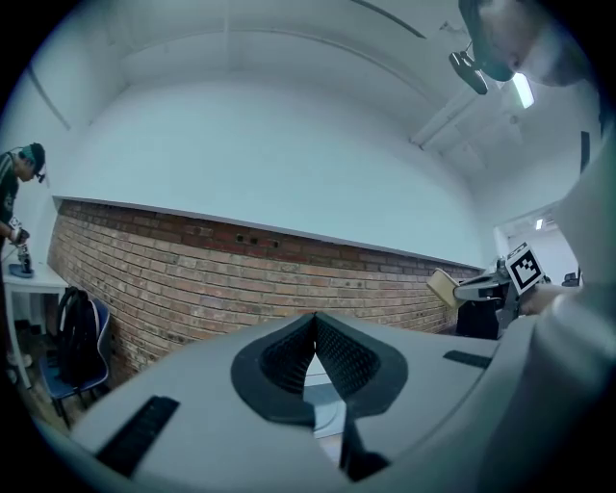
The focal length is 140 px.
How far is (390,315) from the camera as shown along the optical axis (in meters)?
0.889

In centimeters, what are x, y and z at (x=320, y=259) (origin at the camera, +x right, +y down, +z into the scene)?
(5.9, 8.7, 83.6)

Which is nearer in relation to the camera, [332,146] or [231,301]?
[231,301]

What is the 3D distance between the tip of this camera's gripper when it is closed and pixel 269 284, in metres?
0.676

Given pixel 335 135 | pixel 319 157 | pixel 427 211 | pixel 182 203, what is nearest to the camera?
pixel 182 203

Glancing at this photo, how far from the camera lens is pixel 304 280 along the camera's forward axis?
2.577 ft

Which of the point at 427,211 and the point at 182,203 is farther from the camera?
the point at 427,211

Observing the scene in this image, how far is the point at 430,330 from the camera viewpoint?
98.1 cm

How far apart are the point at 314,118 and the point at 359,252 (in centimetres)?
106.3

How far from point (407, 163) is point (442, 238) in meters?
0.789

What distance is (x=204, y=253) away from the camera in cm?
66.8

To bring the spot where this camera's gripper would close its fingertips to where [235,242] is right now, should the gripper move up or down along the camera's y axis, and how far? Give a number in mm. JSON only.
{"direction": "up", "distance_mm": 66}

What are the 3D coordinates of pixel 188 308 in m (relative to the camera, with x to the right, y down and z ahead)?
(-0.627, 0.331, 0.583)

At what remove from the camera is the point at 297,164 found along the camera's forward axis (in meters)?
0.778

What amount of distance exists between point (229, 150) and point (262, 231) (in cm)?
51.0

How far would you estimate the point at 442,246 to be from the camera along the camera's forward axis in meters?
1.052

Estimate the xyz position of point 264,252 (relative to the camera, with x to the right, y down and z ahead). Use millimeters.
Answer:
(-245, 44, 758)

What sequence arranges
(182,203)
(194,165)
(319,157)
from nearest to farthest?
(182,203) → (194,165) → (319,157)

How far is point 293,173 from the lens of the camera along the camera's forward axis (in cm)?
75.6

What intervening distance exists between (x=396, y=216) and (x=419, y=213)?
1.051ft

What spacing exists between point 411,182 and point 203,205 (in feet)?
5.061

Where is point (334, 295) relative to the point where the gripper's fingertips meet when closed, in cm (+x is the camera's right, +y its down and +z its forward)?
(13.5, 24.2, 70.3)

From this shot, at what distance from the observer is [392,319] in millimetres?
888

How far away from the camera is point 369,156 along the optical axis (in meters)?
0.979

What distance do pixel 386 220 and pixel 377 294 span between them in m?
0.491

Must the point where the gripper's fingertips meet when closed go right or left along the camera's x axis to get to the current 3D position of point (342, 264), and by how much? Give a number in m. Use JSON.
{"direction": "right", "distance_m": 0.189}

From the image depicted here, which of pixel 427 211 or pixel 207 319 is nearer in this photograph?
pixel 207 319
